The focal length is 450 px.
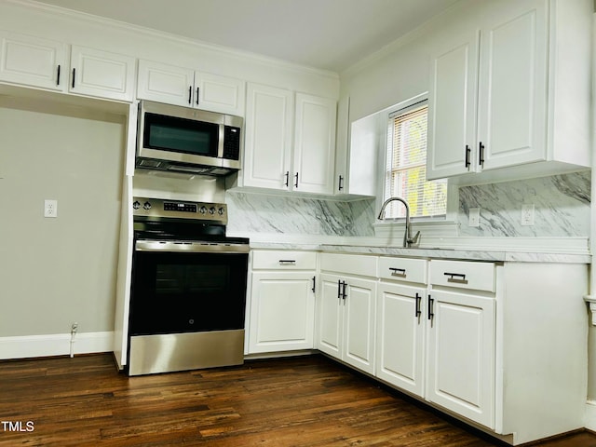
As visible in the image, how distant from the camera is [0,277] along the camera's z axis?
10.2ft

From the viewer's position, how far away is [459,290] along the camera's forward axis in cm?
214

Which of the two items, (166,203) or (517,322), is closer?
(517,322)

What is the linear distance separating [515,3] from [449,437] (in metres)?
2.15

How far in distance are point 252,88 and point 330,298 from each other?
1.74 metres

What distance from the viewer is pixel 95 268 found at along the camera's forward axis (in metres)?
3.38

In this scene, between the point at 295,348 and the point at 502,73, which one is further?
the point at 295,348

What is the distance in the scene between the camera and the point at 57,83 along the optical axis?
114 inches

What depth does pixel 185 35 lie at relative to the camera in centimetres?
321

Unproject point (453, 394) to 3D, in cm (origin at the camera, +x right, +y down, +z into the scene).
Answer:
(74, 81, 212)

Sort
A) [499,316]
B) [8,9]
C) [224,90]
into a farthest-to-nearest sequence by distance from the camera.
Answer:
[224,90], [8,9], [499,316]

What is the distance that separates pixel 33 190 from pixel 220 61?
1650 millimetres

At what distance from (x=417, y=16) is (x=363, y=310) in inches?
74.7

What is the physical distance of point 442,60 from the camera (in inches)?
105

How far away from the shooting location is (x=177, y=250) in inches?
117

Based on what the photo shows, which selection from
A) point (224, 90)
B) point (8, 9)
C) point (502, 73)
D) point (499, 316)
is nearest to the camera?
point (499, 316)

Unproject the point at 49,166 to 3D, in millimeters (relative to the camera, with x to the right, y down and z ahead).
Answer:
(-1806, -417, 3246)

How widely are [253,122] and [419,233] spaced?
152cm

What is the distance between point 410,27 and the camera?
117 inches

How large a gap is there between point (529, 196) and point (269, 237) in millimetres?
2044

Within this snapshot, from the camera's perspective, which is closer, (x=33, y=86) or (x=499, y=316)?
(x=499, y=316)

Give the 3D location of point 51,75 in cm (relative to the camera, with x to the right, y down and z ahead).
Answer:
(-160, -96, 289)

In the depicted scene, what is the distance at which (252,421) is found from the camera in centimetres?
215
